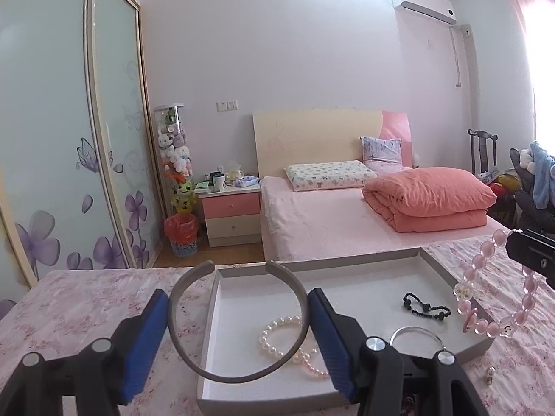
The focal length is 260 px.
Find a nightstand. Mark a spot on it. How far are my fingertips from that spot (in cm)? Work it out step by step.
Where the fingertips would meet: at (238, 297), depth ≈ 13.1 cm
Nightstand: at (231, 210), depth ≈ 198.0 cm
Ahead = object depth − fingertip depth = 198.0 − 13.1 = 184.9 cm
Right of the fingertips ≈ -5.4 cm
Down from the fingertips ≈ -18.1 cm
Total distance = √(ahead² + right² + down²) = √(184.9² + (-5.4)² + (-18.1)²) = 185.9 cm
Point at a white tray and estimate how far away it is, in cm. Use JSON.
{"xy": [366, 288], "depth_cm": 32.9}
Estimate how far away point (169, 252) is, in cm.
210.1
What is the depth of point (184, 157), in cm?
201.7
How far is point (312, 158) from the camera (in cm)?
209.2
